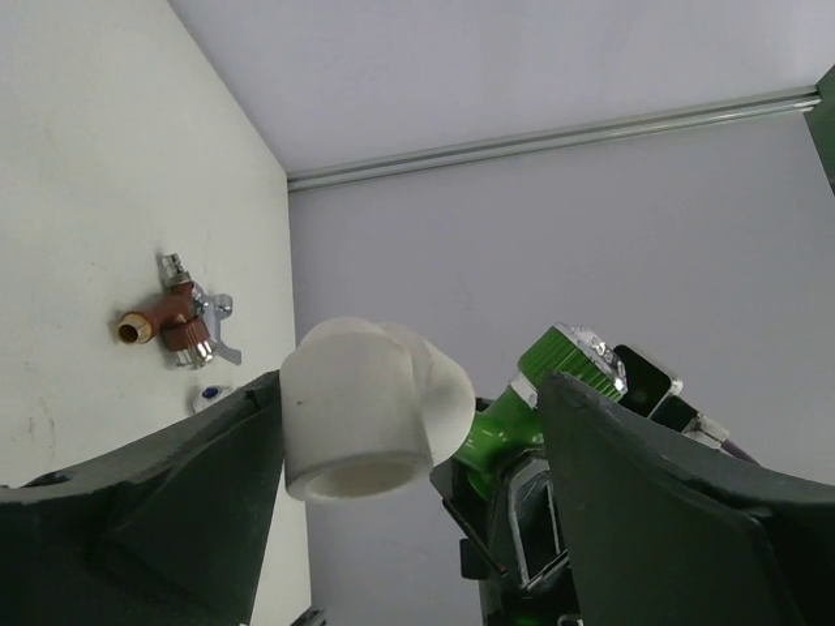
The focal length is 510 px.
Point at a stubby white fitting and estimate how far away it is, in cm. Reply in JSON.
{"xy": [379, 407], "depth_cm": 10.9}
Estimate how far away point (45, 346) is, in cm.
32.7
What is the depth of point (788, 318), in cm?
78.6
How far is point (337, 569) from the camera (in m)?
0.791
